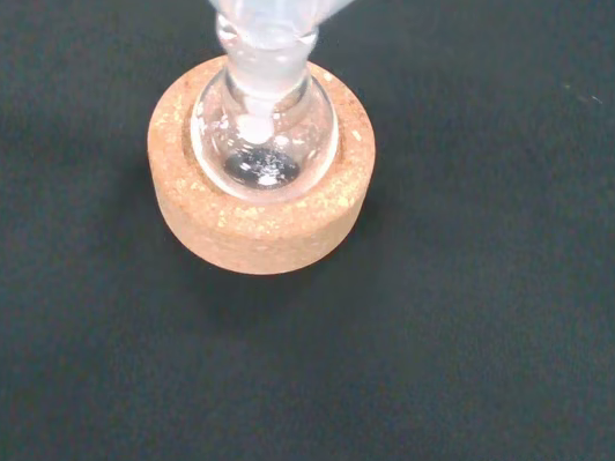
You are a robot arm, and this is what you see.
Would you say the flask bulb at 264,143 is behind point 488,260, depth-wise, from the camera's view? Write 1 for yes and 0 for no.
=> 0
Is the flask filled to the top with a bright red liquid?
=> No, the flask is clear and holds no red liquid.
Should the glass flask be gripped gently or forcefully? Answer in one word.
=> Gently
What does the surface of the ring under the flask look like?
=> It has a speckled, grainy texture in tan and light brown.
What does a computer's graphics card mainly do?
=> It processes and produces the images shown on the screen.
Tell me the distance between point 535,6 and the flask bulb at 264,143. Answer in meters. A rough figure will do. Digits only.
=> 0.17
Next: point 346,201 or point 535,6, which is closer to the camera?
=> point 346,201
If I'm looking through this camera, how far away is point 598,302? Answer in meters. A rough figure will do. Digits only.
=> 0.26
